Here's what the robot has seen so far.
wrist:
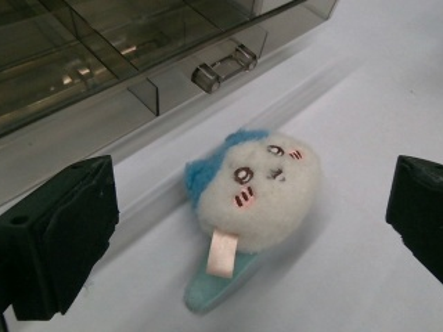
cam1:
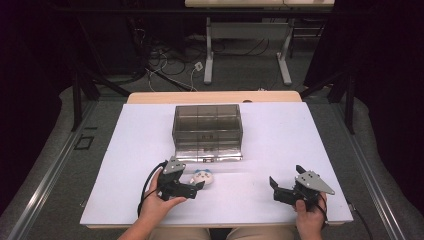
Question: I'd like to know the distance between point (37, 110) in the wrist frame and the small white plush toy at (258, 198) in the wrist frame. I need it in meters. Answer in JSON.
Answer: {"estimate_m": 0.13}

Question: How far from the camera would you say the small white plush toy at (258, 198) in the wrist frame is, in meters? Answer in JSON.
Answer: {"estimate_m": 0.12}

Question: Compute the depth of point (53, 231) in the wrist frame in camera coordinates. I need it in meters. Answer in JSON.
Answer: {"estimate_m": 0.06}

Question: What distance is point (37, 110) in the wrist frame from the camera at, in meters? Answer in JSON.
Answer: {"estimate_m": 0.17}

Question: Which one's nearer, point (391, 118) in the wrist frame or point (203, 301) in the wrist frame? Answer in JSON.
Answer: {"estimate": "point (203, 301) in the wrist frame"}

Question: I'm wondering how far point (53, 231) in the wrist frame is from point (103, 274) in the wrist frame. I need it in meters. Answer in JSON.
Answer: {"estimate_m": 0.08}

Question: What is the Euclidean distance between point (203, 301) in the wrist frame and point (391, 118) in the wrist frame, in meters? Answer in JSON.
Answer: {"estimate_m": 0.17}

